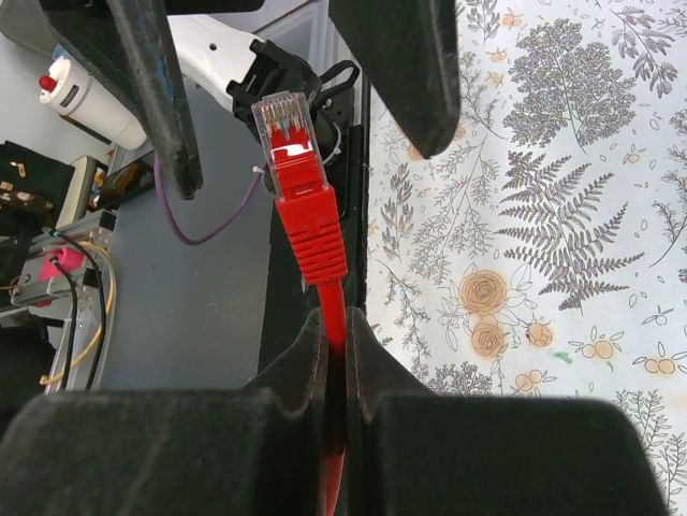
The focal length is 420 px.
the spot at (x=228, y=104) observed depth: 41 cm
the spot at (x=172, y=268) distance to camera: 61 cm
depth at the spot at (x=561, y=237): 34 cm
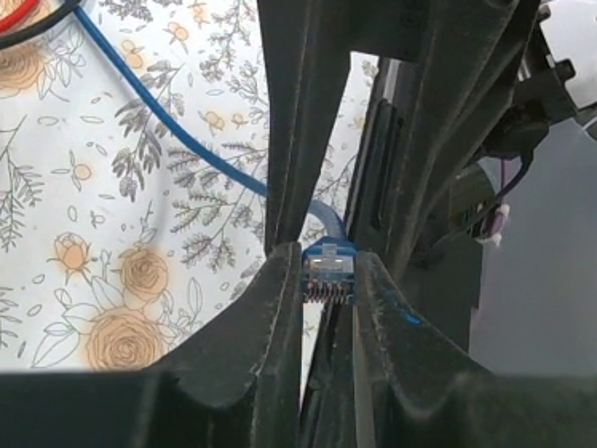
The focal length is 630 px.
the spot at (x=181, y=324) observed depth: 34 cm
the spot at (x=403, y=88) distance to camera: 53 cm
depth at the spot at (x=430, y=129): 14 cm
